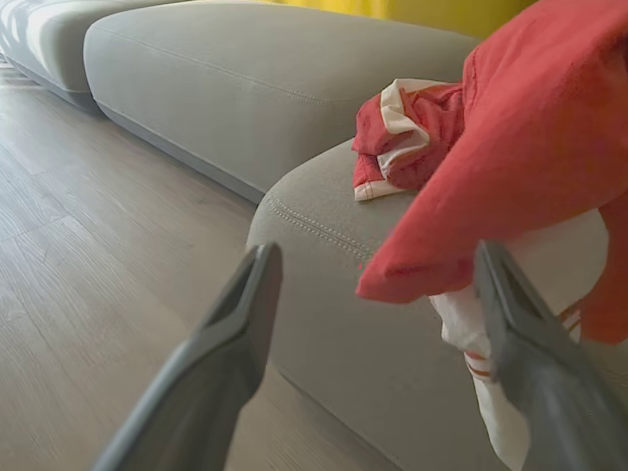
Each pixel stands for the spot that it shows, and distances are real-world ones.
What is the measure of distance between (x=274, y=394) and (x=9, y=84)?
2165mm

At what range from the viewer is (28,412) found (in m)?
0.793

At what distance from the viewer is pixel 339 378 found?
20.83 inches

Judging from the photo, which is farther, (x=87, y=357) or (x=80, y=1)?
(x=80, y=1)

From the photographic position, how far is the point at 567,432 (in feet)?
0.213

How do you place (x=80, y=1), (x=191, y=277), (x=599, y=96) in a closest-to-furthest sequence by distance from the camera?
1. (x=599, y=96)
2. (x=191, y=277)
3. (x=80, y=1)

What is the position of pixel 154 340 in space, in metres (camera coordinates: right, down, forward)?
(-0.264, 0.175, 0.883)

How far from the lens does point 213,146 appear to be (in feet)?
3.656

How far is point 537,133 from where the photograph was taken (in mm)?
136

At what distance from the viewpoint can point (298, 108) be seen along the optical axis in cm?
85.3

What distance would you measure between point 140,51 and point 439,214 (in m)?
1.296

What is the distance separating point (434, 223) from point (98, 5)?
1831mm

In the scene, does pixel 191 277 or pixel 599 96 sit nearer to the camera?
pixel 599 96

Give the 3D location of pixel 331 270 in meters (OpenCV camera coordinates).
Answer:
(0.017, 0.034, 0.486)

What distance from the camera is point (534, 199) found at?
0.143 metres

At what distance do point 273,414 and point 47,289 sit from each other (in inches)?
22.34

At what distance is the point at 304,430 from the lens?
69.9cm

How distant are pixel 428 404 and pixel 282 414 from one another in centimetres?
34.2

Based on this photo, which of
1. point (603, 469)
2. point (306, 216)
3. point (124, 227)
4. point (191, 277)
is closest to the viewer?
point (603, 469)

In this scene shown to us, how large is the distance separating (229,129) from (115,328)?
1.405 ft

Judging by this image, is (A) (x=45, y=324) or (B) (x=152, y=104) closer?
(A) (x=45, y=324)

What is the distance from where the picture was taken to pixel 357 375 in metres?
0.503

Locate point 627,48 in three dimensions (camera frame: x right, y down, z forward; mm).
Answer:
(106, -64, 148)
